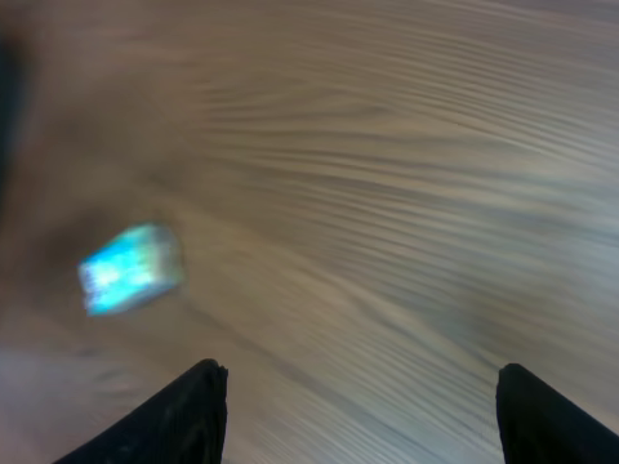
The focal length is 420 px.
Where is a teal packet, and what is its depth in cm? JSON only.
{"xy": [130, 271], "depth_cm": 32.8}
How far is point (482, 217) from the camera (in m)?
0.254
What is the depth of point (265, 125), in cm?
32.2
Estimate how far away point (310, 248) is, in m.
0.298
